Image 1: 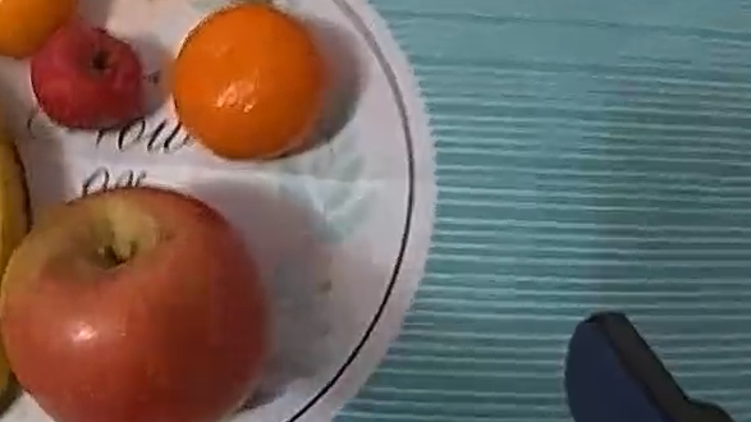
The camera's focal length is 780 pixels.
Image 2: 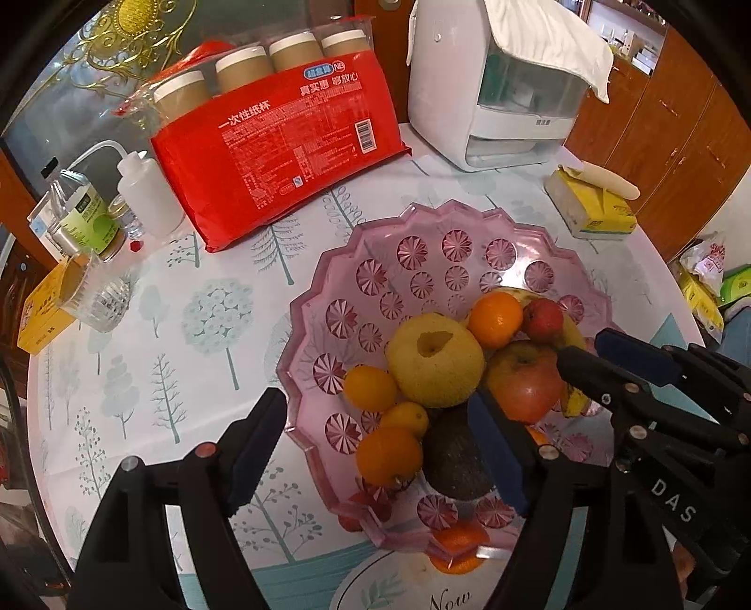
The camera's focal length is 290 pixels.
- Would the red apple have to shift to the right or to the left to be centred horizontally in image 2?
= left
